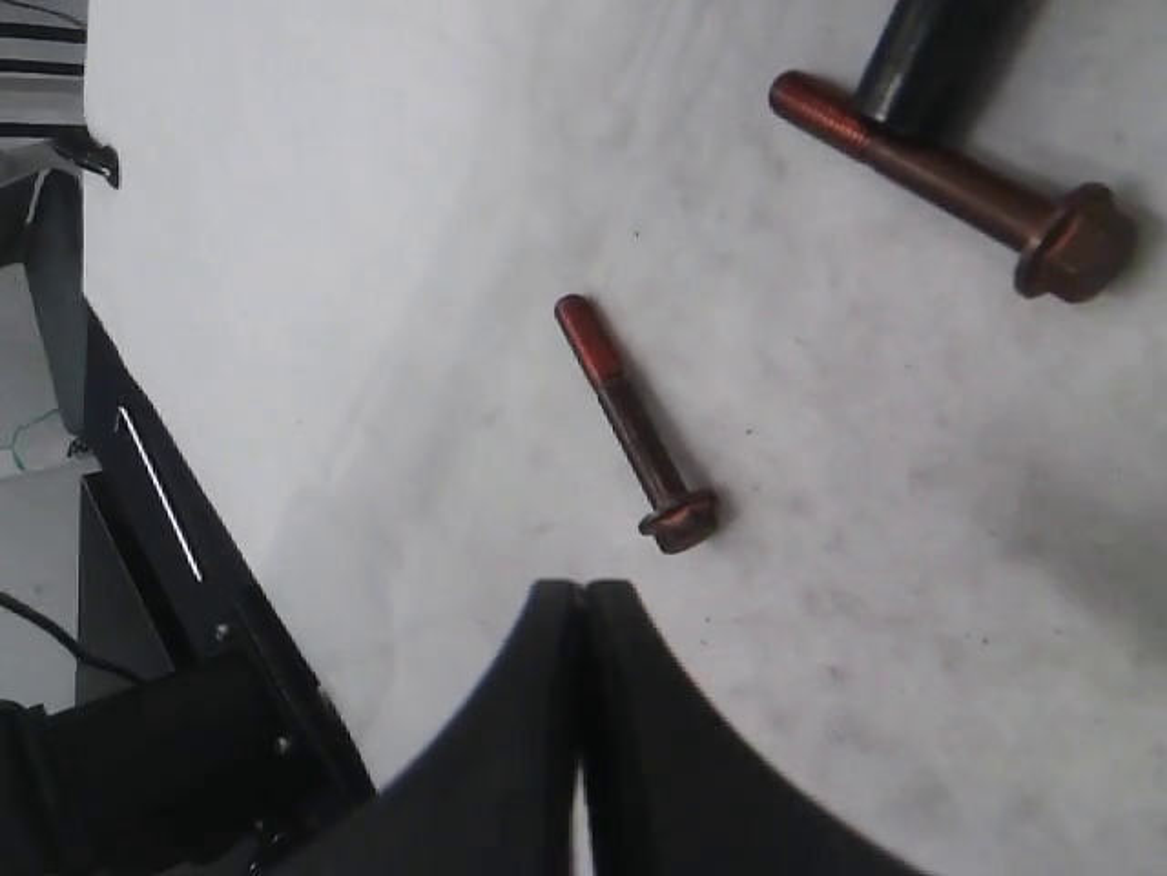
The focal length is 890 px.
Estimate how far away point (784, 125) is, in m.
0.191
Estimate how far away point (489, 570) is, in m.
0.300
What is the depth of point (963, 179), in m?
0.156
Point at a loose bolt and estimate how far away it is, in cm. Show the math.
Location: (633, 429)
Edges: (560, 328), (697, 543)
Span in the image = √((697 − 560)² + (543 − 328)²) = 255 px
Real span ≈ 6.9 cm
Depth = focal length × real span ÷ span in the image = 890 × 6.9 ÷ 255 = 24.1 cm
